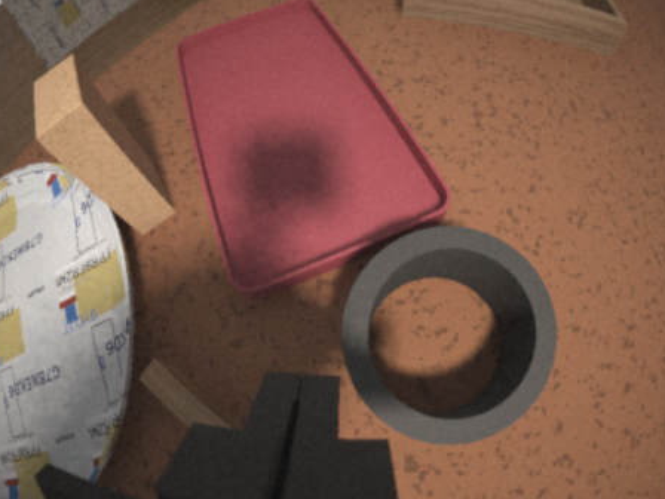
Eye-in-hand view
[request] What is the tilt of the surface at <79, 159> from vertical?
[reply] 0 degrees
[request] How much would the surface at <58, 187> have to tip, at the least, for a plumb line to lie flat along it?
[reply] 62 degrees
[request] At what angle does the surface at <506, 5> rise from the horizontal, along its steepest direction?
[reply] 90 degrees
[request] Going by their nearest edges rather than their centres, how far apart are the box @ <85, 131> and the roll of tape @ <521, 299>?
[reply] 13.5 cm
